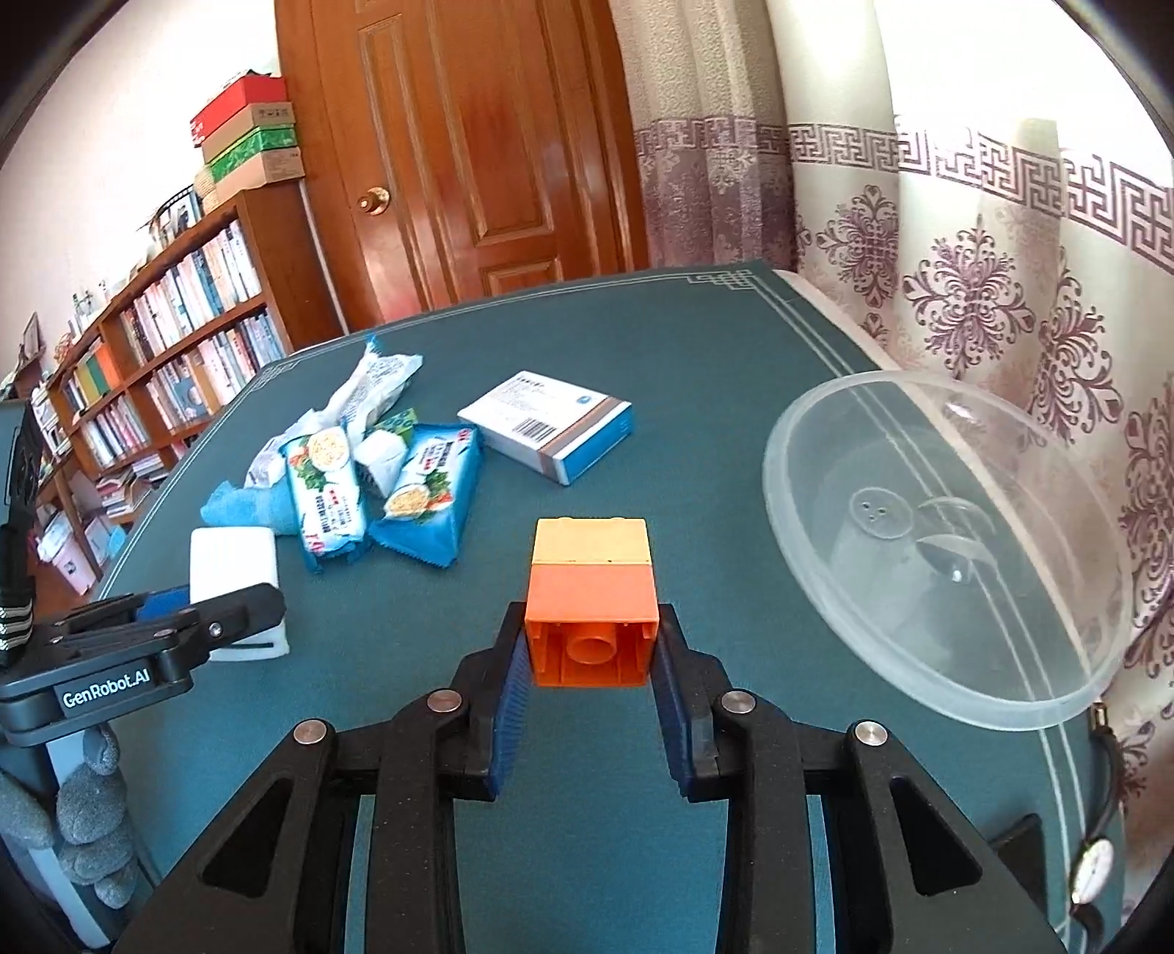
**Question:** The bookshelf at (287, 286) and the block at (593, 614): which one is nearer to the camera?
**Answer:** block

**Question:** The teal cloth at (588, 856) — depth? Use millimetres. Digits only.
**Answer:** 118

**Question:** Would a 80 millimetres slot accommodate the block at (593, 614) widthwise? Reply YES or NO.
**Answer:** YES

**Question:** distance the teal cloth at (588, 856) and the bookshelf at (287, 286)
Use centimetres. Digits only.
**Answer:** 114.6

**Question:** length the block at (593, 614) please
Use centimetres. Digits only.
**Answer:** 4.5

